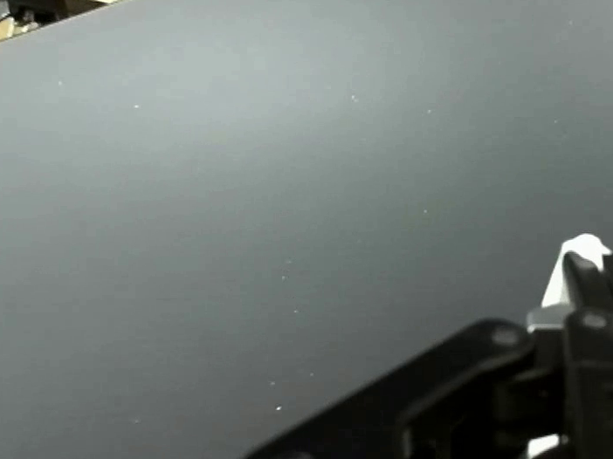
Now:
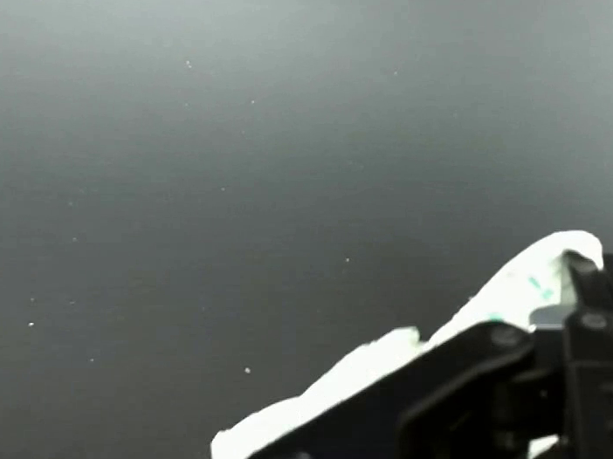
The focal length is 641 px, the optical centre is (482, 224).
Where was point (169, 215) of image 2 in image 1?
[380, 255]
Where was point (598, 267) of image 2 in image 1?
on the gripper
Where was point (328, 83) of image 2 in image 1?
[500, 62]
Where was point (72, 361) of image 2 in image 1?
hidden
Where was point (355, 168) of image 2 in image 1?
[557, 140]
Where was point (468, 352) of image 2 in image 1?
on the gripper
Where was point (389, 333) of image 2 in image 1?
out of view
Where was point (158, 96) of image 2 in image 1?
[334, 141]
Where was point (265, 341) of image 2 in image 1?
hidden
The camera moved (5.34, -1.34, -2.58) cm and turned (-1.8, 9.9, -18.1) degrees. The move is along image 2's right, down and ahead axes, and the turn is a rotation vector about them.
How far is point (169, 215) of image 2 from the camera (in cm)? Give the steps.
In image 1: (380, 255)
Lens distortion: small
Corrected for the turn = (380, 255) rotated by (1.8, -9.9, 18.1) degrees = (262, 183)
Parallax in x = 262 - 169 = 93 px
Pixels from centre = 262 - 482 = -220 px
Depth = (focal length * move right - pixels from centre * move ahead) / parallax = (641 * 5.34 - (-220) * (-2.58)) / 93 = (3422.94 - 567.6) / 93 = 2855.34 / 93 = 30.7 cm
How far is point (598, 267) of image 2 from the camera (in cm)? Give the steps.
In image 1: it moves with the camera, so can't triangulate
Estimated depth ~ 15.6 cm
